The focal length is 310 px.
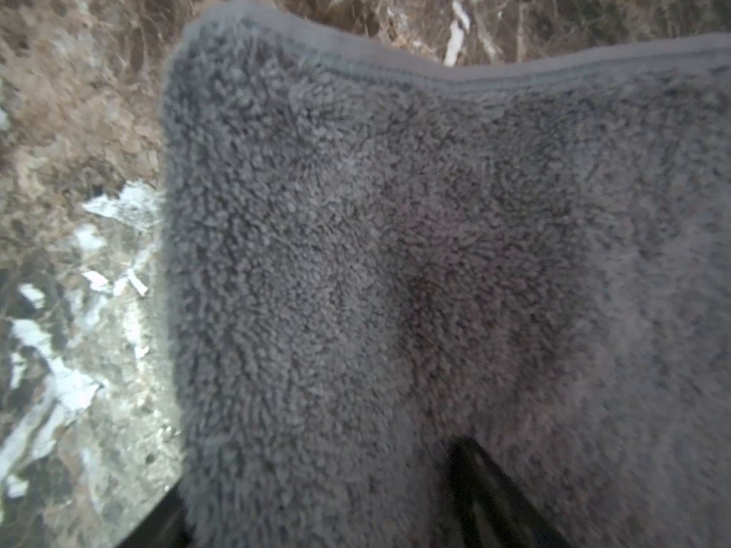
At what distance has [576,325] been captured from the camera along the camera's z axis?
0.108m

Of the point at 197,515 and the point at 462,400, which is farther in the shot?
the point at 462,400

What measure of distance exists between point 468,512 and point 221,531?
0.054 meters

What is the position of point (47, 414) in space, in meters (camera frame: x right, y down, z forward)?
(-0.093, 0.038, 0.084)

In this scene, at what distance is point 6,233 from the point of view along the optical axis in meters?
0.085

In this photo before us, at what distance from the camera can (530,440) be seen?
10.0cm

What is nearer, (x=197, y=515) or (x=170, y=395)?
(x=197, y=515)

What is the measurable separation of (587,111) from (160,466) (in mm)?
180

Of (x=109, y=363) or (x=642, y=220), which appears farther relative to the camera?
(x=642, y=220)

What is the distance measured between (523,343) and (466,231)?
38 millimetres

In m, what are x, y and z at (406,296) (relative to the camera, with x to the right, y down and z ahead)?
(0.012, 0.006, 0.096)

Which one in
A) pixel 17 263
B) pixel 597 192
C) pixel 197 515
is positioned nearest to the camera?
pixel 197 515

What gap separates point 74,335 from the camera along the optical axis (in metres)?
0.087

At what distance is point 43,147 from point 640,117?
201mm

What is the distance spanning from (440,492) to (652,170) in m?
0.124

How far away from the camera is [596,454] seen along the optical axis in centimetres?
10.7

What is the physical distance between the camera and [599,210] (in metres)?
0.112

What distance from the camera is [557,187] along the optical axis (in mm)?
111

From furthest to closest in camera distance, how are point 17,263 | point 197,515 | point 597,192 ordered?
1. point 597,192
2. point 17,263
3. point 197,515

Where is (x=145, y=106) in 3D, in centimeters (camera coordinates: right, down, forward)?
(-7.2, -5.1, 9.6)

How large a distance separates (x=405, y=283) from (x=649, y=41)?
0.511ft

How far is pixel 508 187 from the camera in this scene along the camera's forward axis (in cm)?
10.8

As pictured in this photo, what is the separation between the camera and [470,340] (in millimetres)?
100
